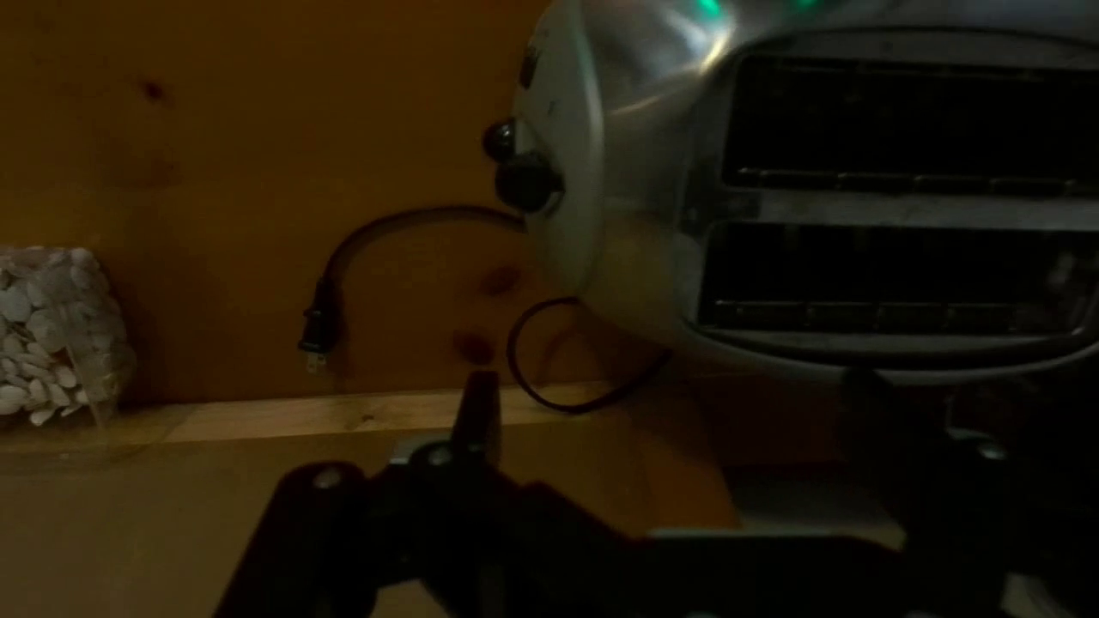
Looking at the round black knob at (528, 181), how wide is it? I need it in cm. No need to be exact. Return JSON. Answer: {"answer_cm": 2}
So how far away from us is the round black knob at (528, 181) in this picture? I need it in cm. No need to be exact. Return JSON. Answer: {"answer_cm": 22}
